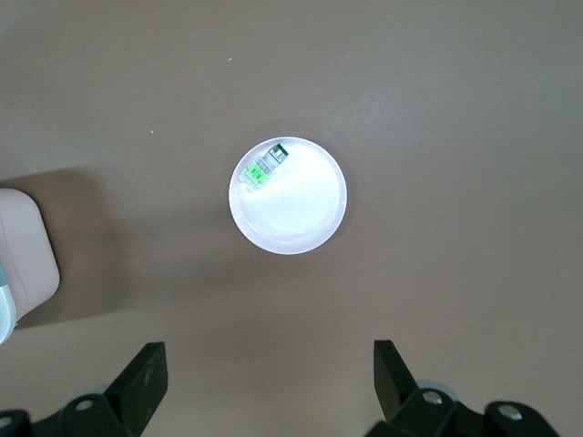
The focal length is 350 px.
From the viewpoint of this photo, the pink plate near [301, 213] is 565 millimetres away.
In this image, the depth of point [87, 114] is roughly 557 millimetres.
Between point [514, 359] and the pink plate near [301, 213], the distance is 444 millimetres.
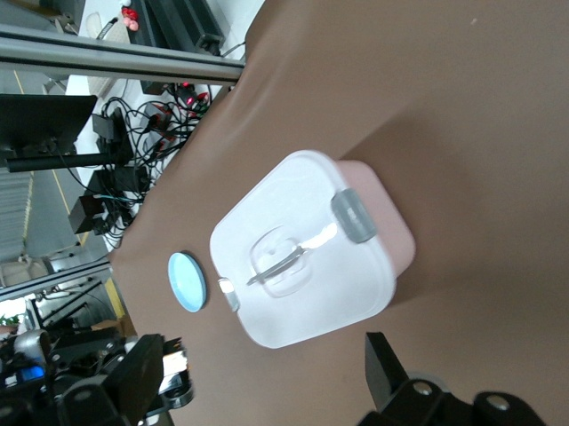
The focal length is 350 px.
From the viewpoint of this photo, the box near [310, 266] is 480 millimetres away.
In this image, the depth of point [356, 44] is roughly 529 millimetres.
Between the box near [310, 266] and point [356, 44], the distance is 347 millimetres.
